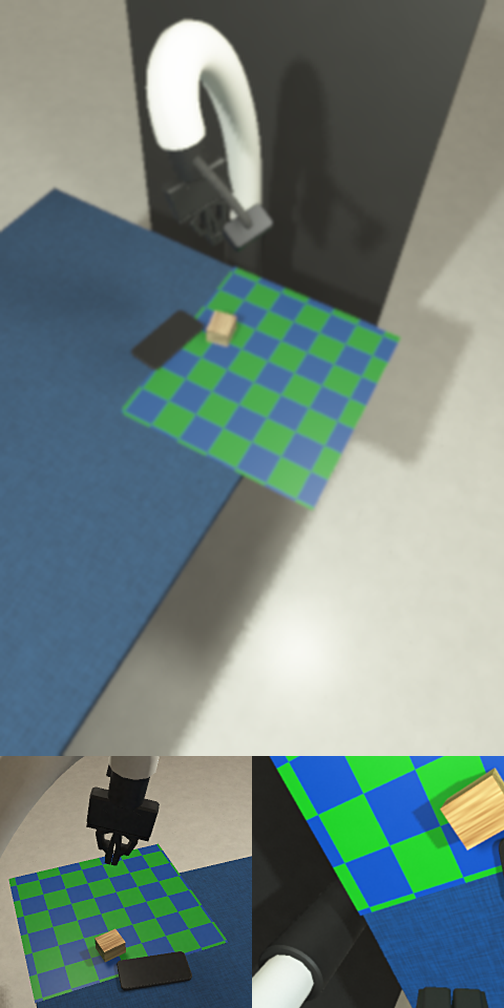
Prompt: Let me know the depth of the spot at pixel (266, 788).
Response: 88.6 cm

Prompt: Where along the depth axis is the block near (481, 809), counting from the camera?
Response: 30.4 cm

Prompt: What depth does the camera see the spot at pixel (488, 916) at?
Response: 38.2 cm

